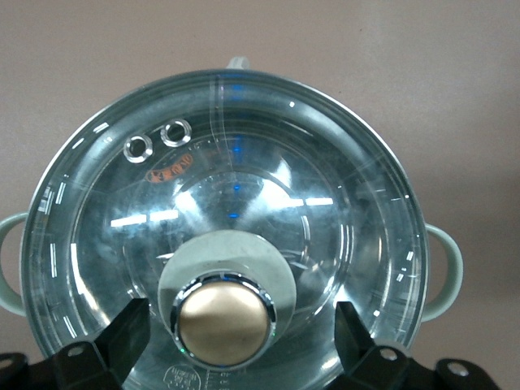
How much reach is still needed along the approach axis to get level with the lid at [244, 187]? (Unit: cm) approx. 0.9 cm
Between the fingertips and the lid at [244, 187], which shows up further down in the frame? the fingertips
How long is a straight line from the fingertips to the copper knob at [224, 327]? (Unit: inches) approx. 1.4 in
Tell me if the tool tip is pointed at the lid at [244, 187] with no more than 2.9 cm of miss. nope
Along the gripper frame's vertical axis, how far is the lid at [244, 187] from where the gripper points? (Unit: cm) up: 6.8 cm
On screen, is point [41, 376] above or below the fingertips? below
